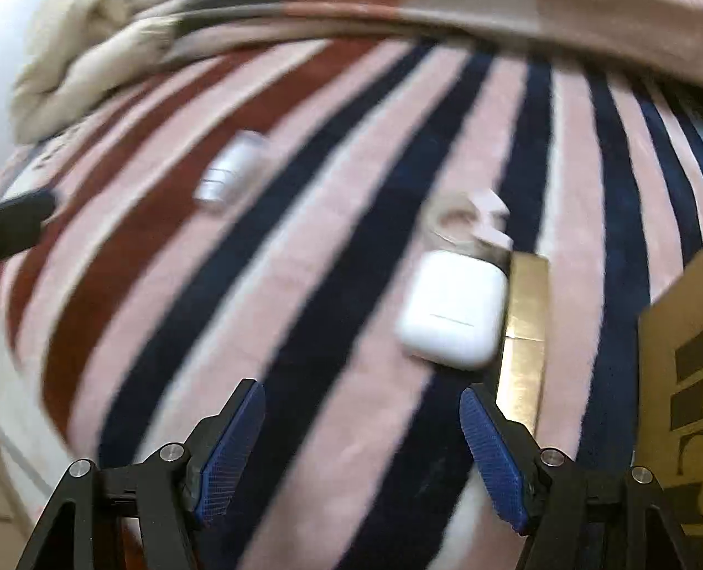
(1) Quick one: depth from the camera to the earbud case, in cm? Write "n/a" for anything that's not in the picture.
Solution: 13.7
